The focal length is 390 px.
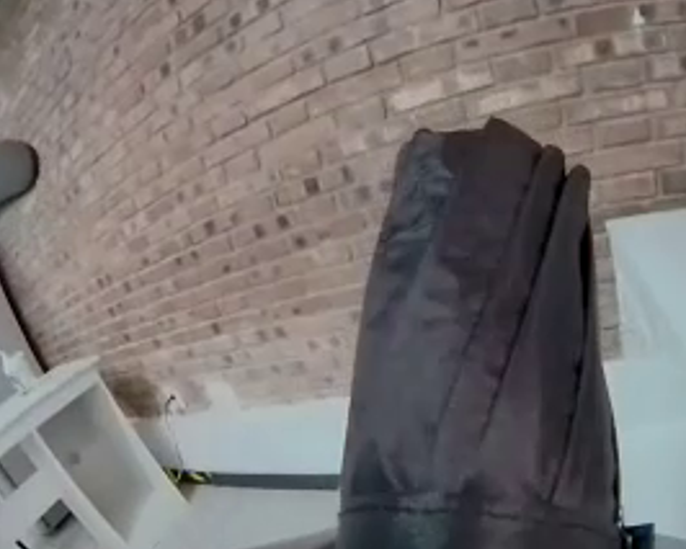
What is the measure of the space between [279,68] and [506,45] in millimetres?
522

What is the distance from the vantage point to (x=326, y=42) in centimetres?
87.1

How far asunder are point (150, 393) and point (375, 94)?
1528 mm

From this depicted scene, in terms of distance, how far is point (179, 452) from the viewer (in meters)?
1.80

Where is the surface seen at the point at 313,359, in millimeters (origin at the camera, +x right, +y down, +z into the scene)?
(-95, 252, 1195)

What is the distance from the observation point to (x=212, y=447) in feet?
5.40

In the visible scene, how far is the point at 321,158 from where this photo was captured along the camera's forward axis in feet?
3.17

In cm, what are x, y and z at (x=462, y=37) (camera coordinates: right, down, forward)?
(20.9, -49.3, 73.2)

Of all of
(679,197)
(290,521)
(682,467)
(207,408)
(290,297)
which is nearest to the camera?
(682,467)

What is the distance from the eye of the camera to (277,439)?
4.663ft

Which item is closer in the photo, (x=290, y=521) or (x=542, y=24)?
(x=542, y=24)

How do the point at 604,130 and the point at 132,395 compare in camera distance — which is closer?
the point at 604,130

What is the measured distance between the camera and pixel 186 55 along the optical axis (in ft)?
3.46

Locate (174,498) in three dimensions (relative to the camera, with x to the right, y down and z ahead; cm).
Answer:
(-79.7, 92.2, 159.1)

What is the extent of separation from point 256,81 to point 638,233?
92.0cm

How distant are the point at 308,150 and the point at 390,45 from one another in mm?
307

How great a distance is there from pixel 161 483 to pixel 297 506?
0.66 m

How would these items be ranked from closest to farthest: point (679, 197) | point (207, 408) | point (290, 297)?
point (679, 197) → point (290, 297) → point (207, 408)

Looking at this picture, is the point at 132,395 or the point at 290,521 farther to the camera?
the point at 132,395

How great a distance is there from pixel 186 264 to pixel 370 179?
691mm

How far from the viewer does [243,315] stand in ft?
4.14

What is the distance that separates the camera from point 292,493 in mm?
1424

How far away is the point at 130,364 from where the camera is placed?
5.560ft
